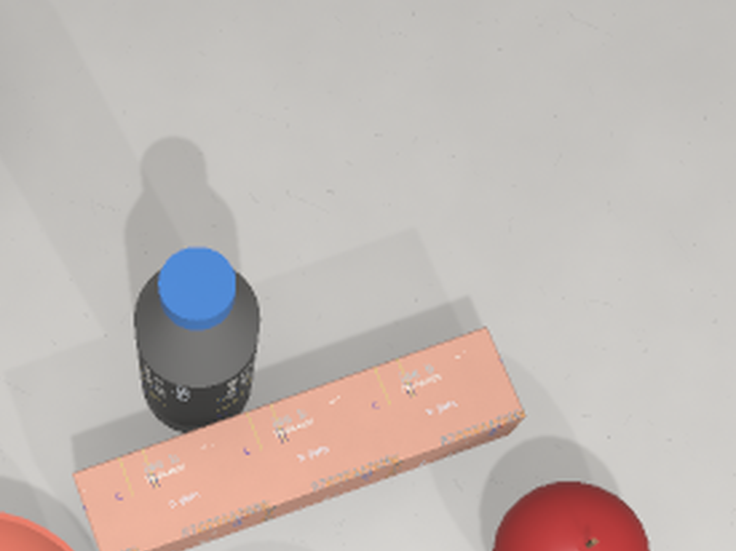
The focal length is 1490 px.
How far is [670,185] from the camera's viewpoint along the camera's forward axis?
76.8 centimetres

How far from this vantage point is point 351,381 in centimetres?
67.8

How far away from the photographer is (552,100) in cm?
77.7

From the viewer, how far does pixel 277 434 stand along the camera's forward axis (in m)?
0.666

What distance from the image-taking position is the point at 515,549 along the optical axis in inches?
25.63

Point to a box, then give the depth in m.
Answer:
(298,450), 0.664 m
